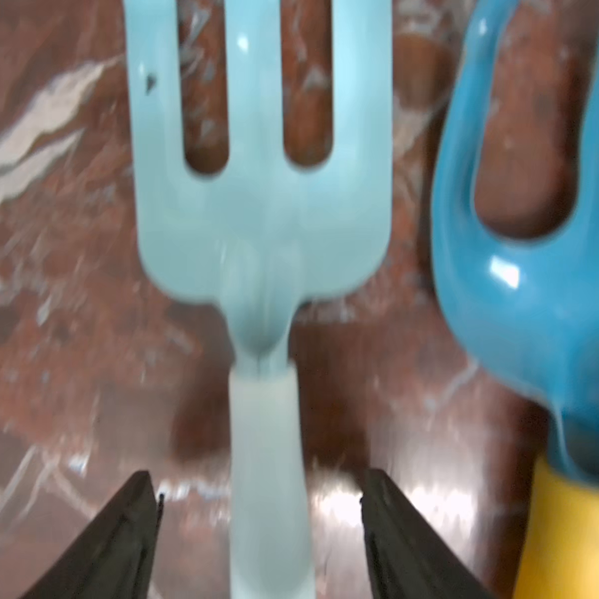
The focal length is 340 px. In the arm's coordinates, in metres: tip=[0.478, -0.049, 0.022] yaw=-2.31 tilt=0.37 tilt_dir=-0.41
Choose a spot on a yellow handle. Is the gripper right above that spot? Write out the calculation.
Yellow handle: at (577, 552)
Going straight down, the gripper lands at: (258, 487)
Gap right in the image ≈ 0.076 m
Gap up in the image ≈ -0.003 m
Image right, in the arm's axes = (cos(yaw), sin(yaw)) = (cos(-2.31), sin(-2.31)) = (-0.674, -0.739)
Image up, in the arm's axes = (-sin(yaw), cos(yaw)) = (0.739, -0.674)
Move = gap right × image right + gap up × image up = 0.076 × (-0.674, -0.739) + (-0.003) × (0.739, -0.674) = (-0.053, -0.054) m
Goal = tip + move = (0.478, -0.049) + (-0.053, -0.054) = (0.425, -0.103) m
Length of the move = √((-0.053)² + (-0.054)²) = 0.076 m
Lined up (within 0.02 m)? 0.076 ≥ 0.02, so no
